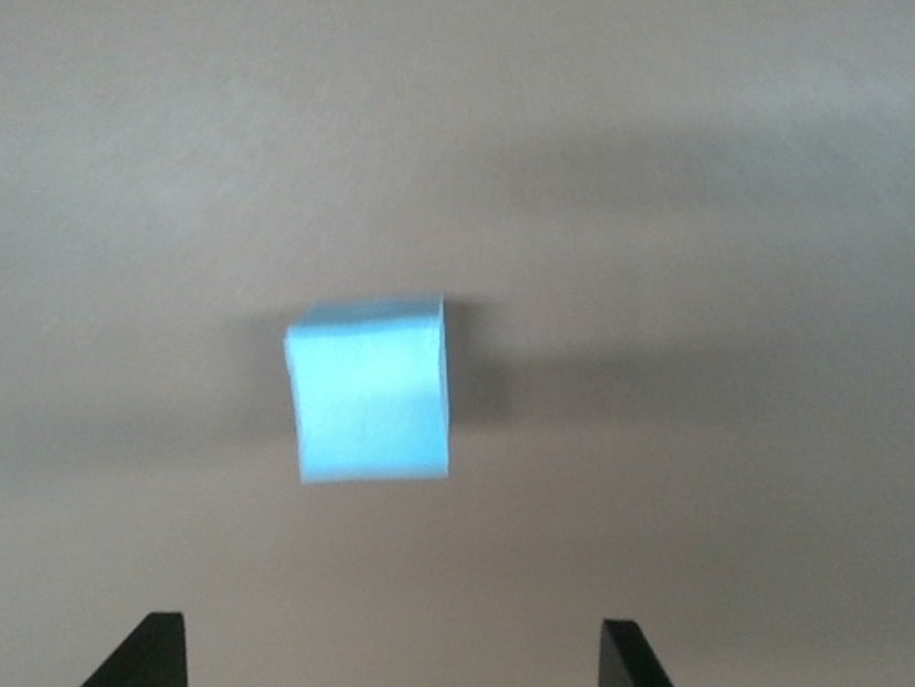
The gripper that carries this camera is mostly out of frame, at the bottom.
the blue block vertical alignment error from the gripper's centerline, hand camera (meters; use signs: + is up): 0.05
